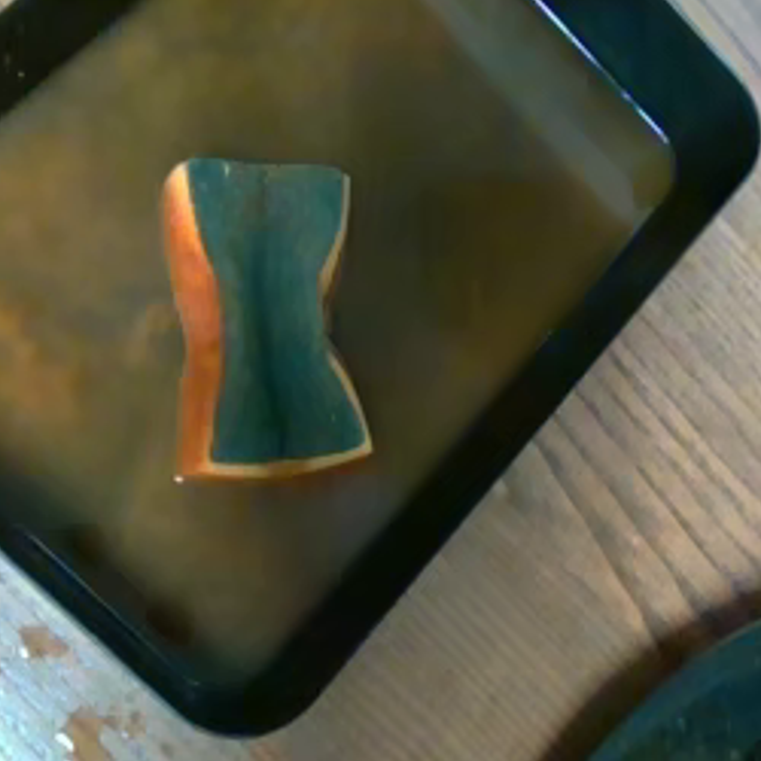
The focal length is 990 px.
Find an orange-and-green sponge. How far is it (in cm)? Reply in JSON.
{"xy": [266, 318], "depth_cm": 28.0}
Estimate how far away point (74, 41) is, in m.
0.298
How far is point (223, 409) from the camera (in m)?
0.275
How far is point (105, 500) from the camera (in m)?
0.292
